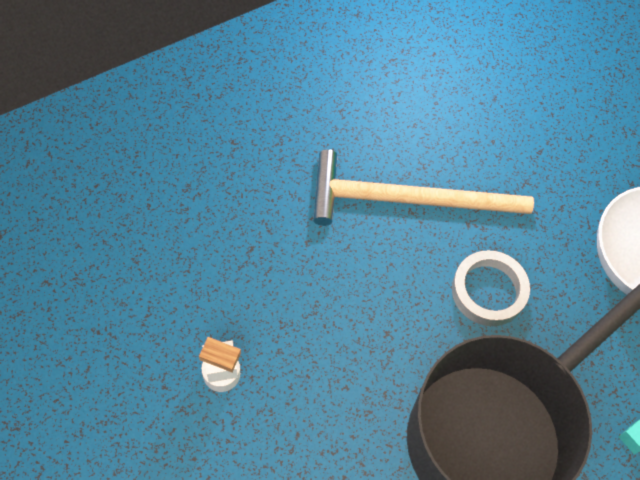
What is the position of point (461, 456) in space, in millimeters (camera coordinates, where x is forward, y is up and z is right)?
(1055, -270, 176)

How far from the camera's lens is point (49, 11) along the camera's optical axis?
2.493 m

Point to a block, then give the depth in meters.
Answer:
[220, 354], 1.020 meters

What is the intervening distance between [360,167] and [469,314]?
272 millimetres

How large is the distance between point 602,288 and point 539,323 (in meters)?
0.108

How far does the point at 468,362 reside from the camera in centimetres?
108.2

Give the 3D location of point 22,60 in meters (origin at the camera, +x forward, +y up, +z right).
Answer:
(2.410, 0.511, -0.847)

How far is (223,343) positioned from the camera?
3.369 feet

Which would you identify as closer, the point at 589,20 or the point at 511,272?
the point at 511,272

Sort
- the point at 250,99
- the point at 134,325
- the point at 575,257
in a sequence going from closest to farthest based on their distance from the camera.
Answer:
1. the point at 134,325
2. the point at 575,257
3. the point at 250,99

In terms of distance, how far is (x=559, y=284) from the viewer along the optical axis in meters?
1.171

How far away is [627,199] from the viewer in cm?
117.4

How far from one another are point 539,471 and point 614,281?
0.883ft

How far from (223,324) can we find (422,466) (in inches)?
12.53

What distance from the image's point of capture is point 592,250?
1.197m

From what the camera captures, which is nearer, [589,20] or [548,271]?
[548,271]

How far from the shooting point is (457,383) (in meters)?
1.097

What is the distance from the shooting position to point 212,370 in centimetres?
102.7
